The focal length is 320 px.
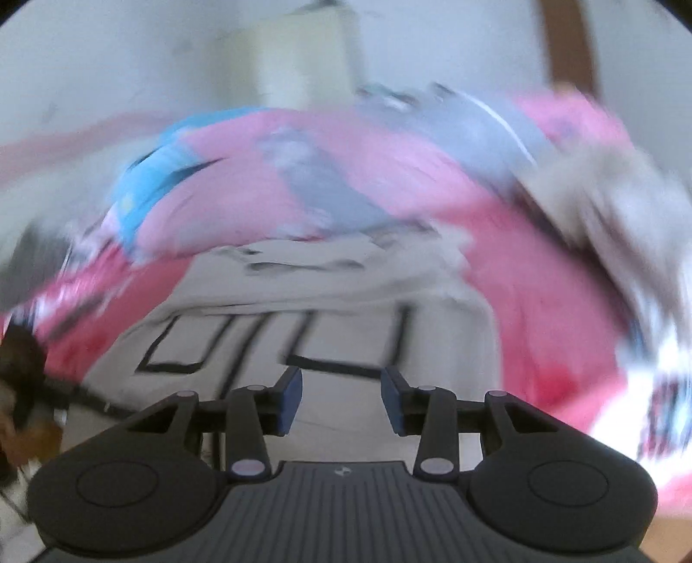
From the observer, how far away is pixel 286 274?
45.5cm

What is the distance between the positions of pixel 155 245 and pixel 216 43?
232.2 cm

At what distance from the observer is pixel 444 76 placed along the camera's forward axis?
82.07 inches

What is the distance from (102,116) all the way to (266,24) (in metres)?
1.421

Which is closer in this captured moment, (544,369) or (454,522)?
(454,522)

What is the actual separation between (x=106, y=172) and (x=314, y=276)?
1404 millimetres

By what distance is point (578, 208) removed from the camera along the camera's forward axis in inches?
15.37

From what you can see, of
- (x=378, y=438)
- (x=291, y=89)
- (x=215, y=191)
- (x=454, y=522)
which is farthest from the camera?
(x=291, y=89)

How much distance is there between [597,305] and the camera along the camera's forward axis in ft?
0.969

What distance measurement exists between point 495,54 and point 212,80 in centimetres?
230.3

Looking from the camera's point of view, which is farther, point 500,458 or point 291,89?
point 291,89

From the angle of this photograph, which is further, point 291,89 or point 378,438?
point 291,89

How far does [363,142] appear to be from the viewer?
2.092 feet

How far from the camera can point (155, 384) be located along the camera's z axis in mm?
302

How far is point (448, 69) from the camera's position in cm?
204.9

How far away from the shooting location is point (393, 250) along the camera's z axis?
0.451 meters

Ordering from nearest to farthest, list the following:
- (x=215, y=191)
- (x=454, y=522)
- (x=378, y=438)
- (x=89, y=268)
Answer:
(x=454, y=522) < (x=378, y=438) < (x=215, y=191) < (x=89, y=268)

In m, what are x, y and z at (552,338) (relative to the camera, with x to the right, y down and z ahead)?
(0.207, 0.039, 0.270)

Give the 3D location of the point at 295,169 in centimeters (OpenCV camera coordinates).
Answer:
(-9.9, -27.0, 63.4)

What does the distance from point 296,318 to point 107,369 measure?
26.6 centimetres

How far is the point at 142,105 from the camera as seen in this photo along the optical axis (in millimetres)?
1372

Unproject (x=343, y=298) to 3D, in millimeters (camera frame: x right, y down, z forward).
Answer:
(1, 0, 376)

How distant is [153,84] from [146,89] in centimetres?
8.4
